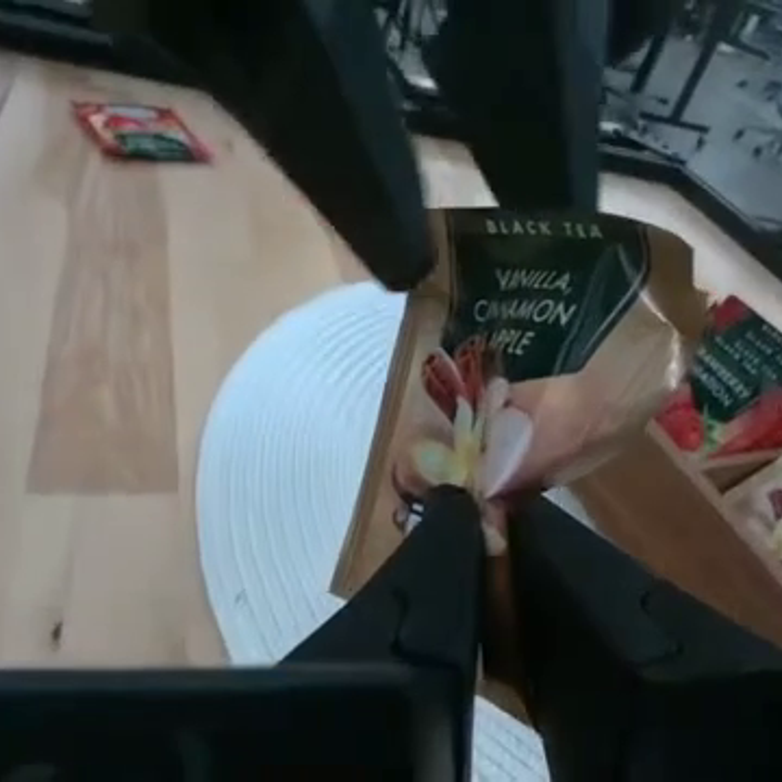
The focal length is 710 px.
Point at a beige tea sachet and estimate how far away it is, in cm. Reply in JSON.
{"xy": [528, 344], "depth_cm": 11.1}
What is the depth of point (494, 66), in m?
0.142
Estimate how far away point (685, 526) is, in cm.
25.1
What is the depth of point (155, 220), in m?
0.363
